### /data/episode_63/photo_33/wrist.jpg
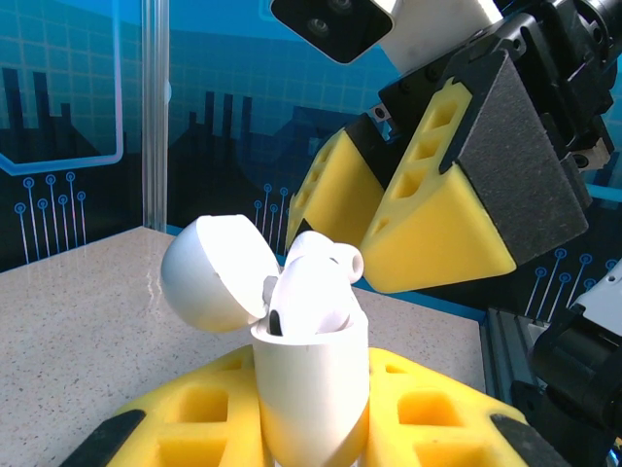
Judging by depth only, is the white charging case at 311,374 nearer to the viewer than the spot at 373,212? Yes
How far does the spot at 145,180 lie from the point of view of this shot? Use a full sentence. The spot at 145,180 lies at roughly 834 mm from the camera.
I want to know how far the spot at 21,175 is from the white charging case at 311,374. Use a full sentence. As the crow flies, the spot at 21,175 to the white charging case at 311,374 is 716 mm.
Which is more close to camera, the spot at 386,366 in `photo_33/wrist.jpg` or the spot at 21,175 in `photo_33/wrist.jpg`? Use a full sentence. Out of the spot at 386,366 in `photo_33/wrist.jpg` and the spot at 21,175 in `photo_33/wrist.jpg`, closest to the camera is the spot at 386,366 in `photo_33/wrist.jpg`.
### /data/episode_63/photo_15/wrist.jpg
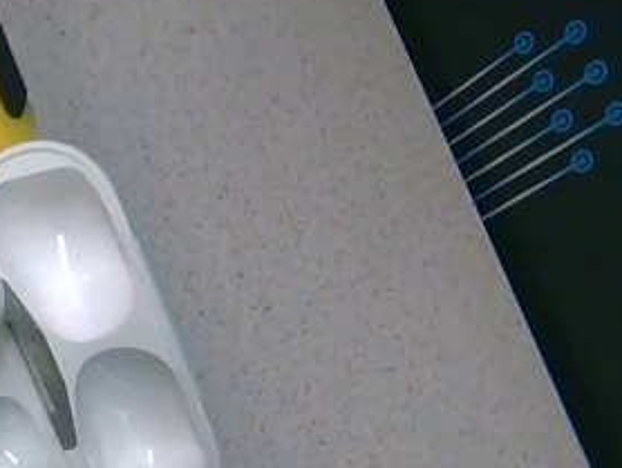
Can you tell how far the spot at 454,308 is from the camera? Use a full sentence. Relative to the camera, the spot at 454,308 sits at a depth of 671 mm.
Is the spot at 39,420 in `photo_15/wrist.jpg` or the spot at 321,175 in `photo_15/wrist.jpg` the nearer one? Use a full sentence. For the spot at 39,420 in `photo_15/wrist.jpg` versus the spot at 321,175 in `photo_15/wrist.jpg`, closer to the camera is the spot at 39,420 in `photo_15/wrist.jpg`.
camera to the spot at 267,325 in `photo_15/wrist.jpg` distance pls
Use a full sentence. In camera coordinates, the spot at 267,325 in `photo_15/wrist.jpg` has a depth of 534 mm.
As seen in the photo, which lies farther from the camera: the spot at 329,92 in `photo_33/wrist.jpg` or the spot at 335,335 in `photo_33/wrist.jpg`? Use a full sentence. As for the spot at 329,92 in `photo_33/wrist.jpg` and the spot at 335,335 in `photo_33/wrist.jpg`, the farther away is the spot at 329,92 in `photo_33/wrist.jpg`.
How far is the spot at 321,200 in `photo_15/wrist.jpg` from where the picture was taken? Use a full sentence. Measured from the camera, the spot at 321,200 in `photo_15/wrist.jpg` is 626 mm away.
